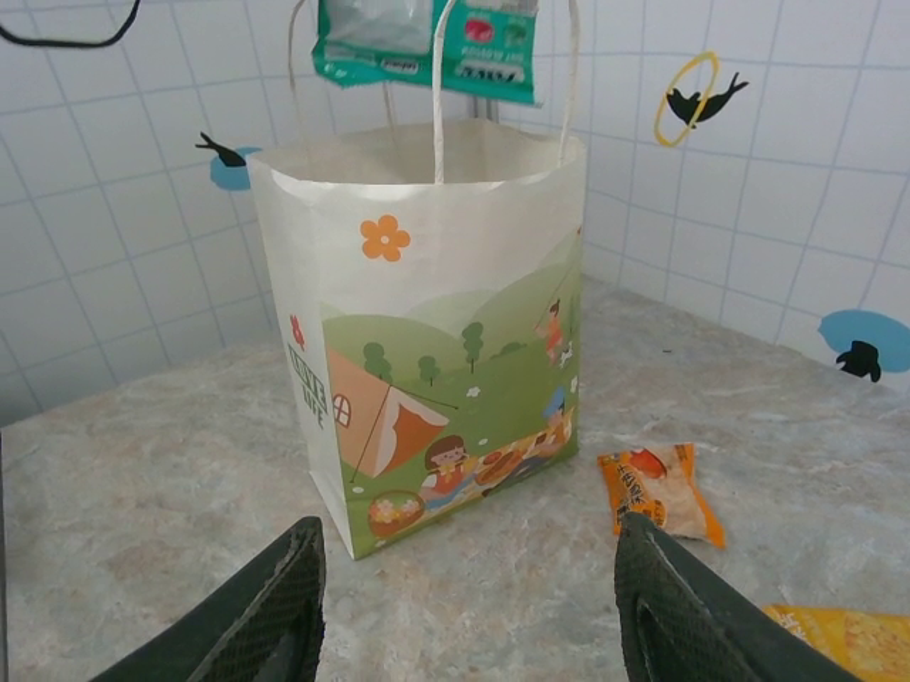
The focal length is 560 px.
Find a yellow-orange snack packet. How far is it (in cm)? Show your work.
Location: (649, 479)
Edge pixels: (612, 510), (700, 494)
Size in pixels = √((700 - 612)² + (510 - 494)²) = 89 px
Actual size ≈ 6.4 cm
Depth = focal length × actual size / size in pixels = 560 × 6.4 / 89 = 40.3 cm
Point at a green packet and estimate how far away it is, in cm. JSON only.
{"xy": [371, 43], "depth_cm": 30.0}
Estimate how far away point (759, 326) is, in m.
0.641
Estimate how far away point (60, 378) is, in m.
0.649
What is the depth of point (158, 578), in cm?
39.9
